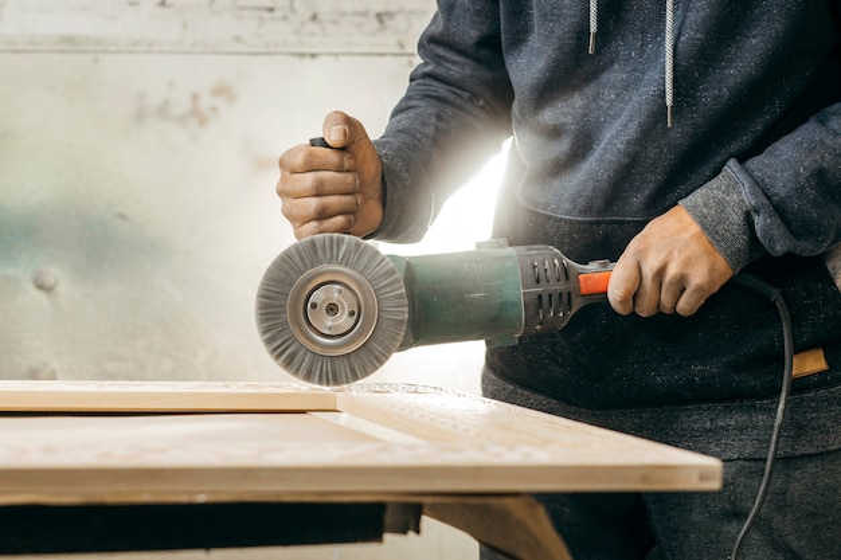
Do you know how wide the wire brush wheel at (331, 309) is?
The real width of the wire brush wheel at (331, 309) is roughly 13.5 cm.
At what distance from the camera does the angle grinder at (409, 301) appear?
In camera coordinates, the angle grinder at (409, 301) has a depth of 140.3 cm.
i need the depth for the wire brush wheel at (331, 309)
Measured from the camera, the wire brush wheel at (331, 309) is 134.7 cm away.
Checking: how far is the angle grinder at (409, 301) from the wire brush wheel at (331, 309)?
In the real scene, the angle grinder at (409, 301) and the wire brush wheel at (331, 309) are separated by 9.0 cm, point to point.
